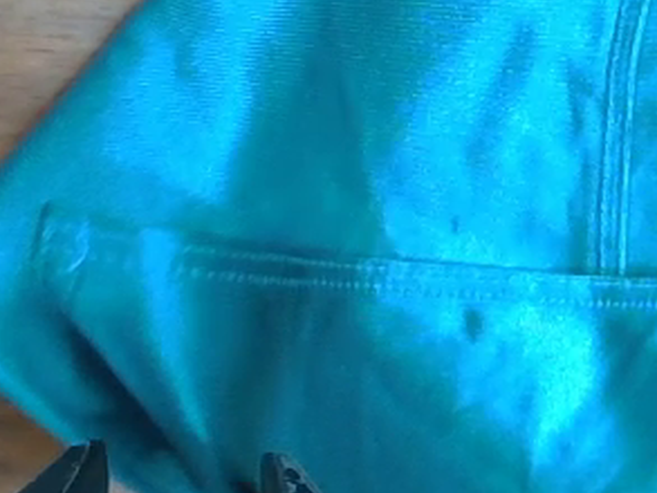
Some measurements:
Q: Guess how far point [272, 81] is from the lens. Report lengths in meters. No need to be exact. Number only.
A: 0.17
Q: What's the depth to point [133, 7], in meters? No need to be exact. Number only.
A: 0.17
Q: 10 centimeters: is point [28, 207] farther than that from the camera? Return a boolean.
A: true
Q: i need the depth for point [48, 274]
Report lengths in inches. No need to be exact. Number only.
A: 6
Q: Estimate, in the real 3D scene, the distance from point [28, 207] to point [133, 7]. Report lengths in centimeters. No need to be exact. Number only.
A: 4
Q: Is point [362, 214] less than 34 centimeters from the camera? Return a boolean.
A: true
